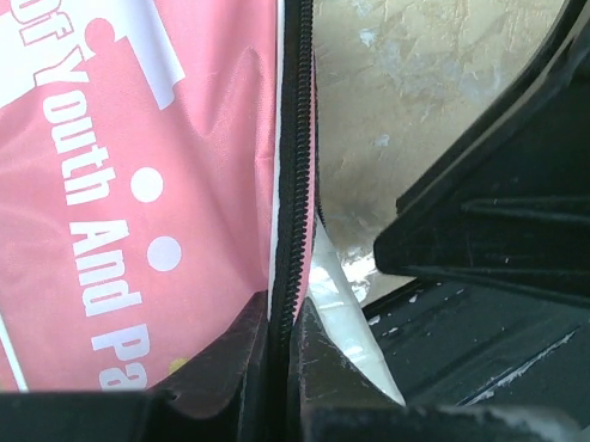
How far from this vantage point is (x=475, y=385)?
9.17 inches

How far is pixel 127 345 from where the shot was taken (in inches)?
5.79

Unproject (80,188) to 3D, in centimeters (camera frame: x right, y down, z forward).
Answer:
(-7.0, -1.1, 15.5)

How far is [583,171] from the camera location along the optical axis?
0.11 m

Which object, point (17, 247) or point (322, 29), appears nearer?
point (17, 247)

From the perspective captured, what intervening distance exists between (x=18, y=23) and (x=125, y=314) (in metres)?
0.11

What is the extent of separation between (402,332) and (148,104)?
15.5 cm

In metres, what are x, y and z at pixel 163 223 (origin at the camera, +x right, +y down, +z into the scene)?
(-0.042, 0.001, 0.150)

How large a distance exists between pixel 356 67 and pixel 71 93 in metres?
0.14

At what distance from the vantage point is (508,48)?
0.27 m

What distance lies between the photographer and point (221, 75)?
0.14 metres

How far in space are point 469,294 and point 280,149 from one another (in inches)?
6.37

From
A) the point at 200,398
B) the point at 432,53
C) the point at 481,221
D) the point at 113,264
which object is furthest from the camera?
the point at 432,53

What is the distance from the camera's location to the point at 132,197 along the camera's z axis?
15.2 centimetres

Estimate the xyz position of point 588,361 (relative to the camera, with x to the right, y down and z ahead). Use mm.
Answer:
(165, 79, 254)

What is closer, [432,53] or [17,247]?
[17,247]

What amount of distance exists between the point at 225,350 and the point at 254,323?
0.02 m

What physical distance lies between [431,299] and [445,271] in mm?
98

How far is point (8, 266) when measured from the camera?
0.16m

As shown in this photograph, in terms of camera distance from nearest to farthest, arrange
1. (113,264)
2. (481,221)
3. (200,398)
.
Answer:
(200,398)
(481,221)
(113,264)

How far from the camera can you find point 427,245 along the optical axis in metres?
0.14

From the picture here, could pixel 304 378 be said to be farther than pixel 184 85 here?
No

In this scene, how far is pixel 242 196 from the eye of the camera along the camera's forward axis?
13.9 centimetres
